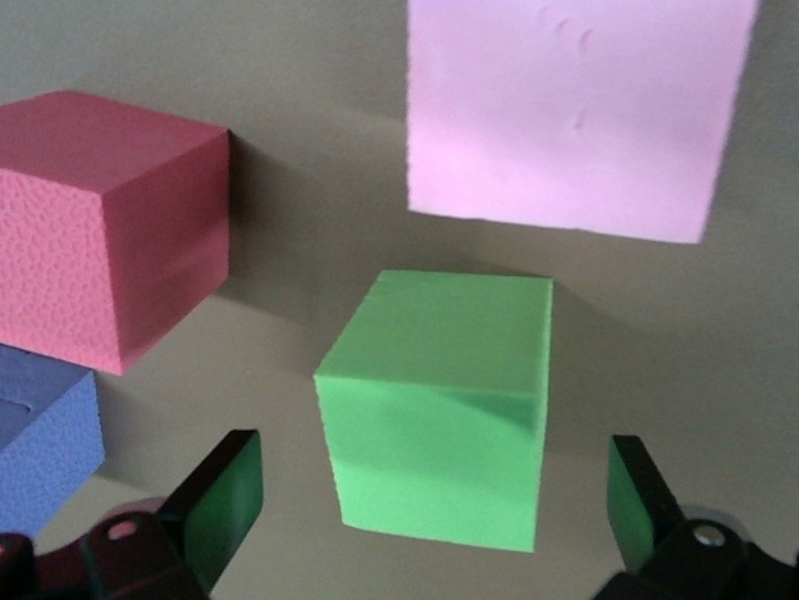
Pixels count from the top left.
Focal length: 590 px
planar fingertip move to the red block located at (95,228) (centimeters; use signs: + is right and up)	[-8.5, 6.6]
gap fingertips the green block located at (438,425) (centimeters)	1.5
Up or down in image to aim the gripper at the pink block located at (581,81)	up
side shift to align with the pink block located at (581,81) (centimeters; positive means right)	3.1
approach-axis distance from the gripper tips to the purple block located at (26,434) (centimeters)	6.4
